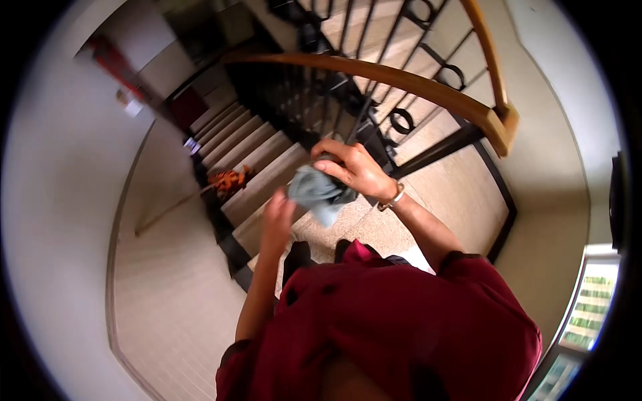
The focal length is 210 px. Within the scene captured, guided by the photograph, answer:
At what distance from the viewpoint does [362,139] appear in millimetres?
1266

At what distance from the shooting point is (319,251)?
4.125 ft

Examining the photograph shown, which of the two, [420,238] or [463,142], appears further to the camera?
[463,142]

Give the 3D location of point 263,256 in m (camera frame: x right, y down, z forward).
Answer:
(-0.085, 0.090, 0.332)

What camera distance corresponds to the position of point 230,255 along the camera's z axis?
138.4 centimetres

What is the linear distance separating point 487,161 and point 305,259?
1.901 metres

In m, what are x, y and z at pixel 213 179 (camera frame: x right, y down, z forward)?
(-0.883, -0.208, 1.645)

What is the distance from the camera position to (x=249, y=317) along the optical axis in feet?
1.025

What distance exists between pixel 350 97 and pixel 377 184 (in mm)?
630

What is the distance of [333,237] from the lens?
1.265m

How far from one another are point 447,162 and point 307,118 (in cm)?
114.3

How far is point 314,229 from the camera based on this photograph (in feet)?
4.120

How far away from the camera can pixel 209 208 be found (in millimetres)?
1630

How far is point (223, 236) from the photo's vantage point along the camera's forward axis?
65.95 inches

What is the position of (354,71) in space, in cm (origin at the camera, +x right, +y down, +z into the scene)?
(14.3, -46.5, 61.0)

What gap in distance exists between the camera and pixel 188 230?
1.089m

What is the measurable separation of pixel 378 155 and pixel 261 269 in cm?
97.6

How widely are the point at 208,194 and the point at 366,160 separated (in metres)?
1.654

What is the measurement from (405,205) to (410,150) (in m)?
1.206
